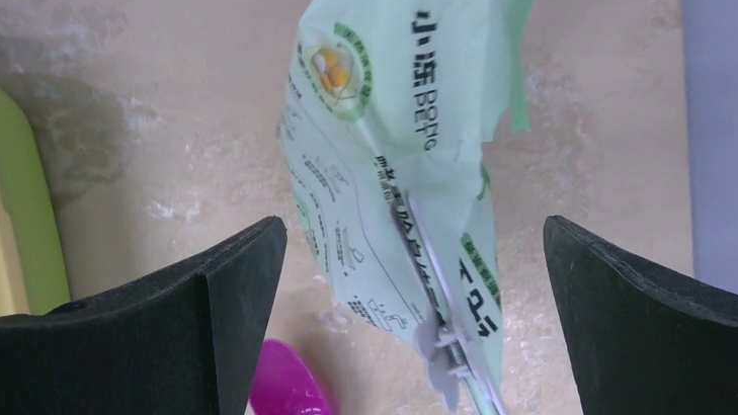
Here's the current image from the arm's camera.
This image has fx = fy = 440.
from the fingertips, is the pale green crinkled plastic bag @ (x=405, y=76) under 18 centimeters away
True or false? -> true
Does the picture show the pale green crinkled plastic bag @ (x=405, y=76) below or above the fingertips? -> above
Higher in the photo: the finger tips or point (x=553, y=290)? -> the finger tips
